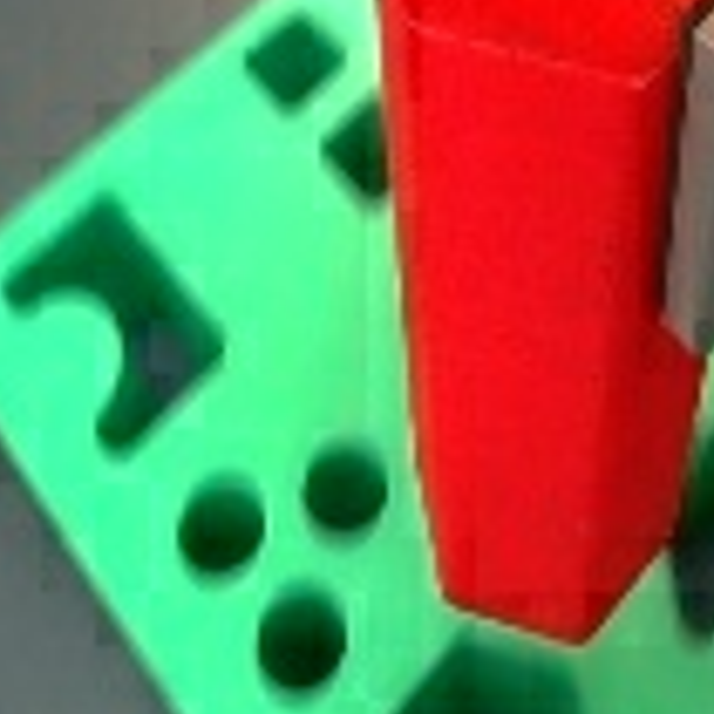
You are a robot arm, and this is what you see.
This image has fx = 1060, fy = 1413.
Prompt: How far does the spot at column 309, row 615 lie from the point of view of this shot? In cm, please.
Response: 27.0cm

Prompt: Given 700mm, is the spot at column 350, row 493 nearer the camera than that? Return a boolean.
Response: true

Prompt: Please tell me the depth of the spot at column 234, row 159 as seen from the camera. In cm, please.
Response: 32.2cm

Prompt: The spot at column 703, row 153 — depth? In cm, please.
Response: 10.5cm

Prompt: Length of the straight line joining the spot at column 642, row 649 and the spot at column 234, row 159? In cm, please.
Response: 16.1cm

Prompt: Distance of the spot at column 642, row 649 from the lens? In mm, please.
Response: 244mm

